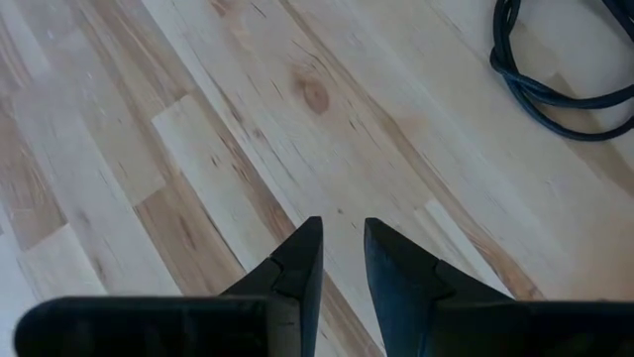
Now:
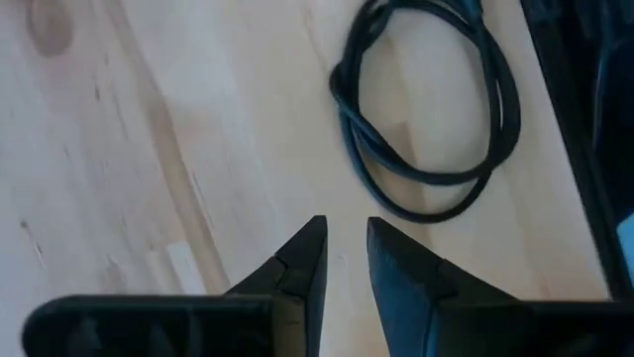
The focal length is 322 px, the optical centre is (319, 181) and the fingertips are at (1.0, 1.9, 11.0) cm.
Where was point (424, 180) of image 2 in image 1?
[588, 107]
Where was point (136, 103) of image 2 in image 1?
[374, 123]
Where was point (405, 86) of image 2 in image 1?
[547, 46]
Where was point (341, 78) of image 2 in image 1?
[498, 57]
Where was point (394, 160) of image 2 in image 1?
[558, 98]
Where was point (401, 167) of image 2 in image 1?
[565, 101]
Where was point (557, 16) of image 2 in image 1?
out of view
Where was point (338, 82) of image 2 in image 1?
[497, 60]
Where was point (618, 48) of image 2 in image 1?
out of view
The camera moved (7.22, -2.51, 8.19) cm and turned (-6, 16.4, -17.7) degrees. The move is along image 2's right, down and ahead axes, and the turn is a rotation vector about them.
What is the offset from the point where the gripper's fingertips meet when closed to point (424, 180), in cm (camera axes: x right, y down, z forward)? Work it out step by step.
Same point in image 1: (588, 107)
Lens distortion: too large to triangulate
Estimated depth ≈ 16.5 cm
Right of the camera = (x − centre x) × depth / focal length = (424 − 319) × 16.5 / 322 = 5.4 cm
Down from the camera = (y − centre y) × depth / focal length = (180 − 181) × 16.5 / 322 = -0.1 cm
From the fingertips = (right, down, depth) − fingertips = (5.4, -0.1, 16.5) − (1.0, 1.9, 11.0) = (4.4, -2.0, 5.5) cm
Is that point where the fingertips would close? no
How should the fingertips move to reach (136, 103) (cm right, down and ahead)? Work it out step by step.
Same point in image 1: (374, 123)
Lens distortion: small
Without the rotation = (374, 123) rotated by (6, -16.4, 17.7) degrees = (303, 94)
Disparity in x = 303 − 136 = 167 px
Pixels from centre = 303 − 319 = -16 px
Depth = (focal length × move right − pixels from centre × move ahead) / disparity = (322 × 7.22 − (-16) × 8.19) / 167 = (2324.84 − (-131.04)) / 167 = 2455.88 / 167 = 14.7 cm
Right of the camera ≈ -8.5 cm
Down from the camera ≈ -3.6 cm
From the fingertips = (right, down, depth) − fingertips = (-8.5, -3.6, 14.7) − (1.0, 1.9, 11.0) = (-9.5, -5.5, 3.7) cm
Is that point where the fingertips would close? no
